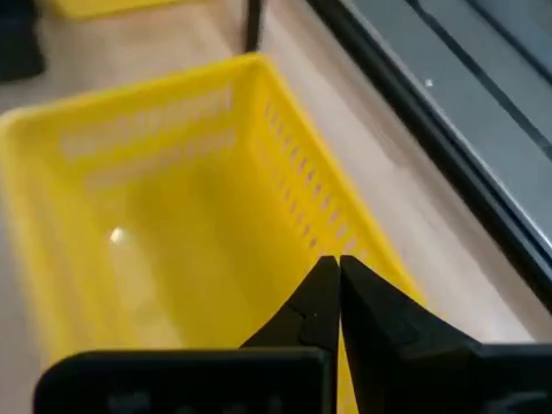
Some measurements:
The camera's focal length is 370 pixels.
Operator: is pixel (16, 360) further away than 40 cm from cam
True or false?
Robot: False
Operator: Which one's further back, pixel (199, 320) or pixel (507, 232)? Tell me briefly.
Robot: Given pixel (199, 320) and pixel (507, 232), the farther one from the lens is pixel (507, 232).
Operator: How far back is pixel (482, 67) relative to pixel (526, 305), as seen by the camera? Tell me briefly.
Robot: Relative to pixel (526, 305), pixel (482, 67) is further back by 151.5 cm.
Operator: Check: pixel (399, 313) nearer than 10 cm to camera? True or false?
Robot: True
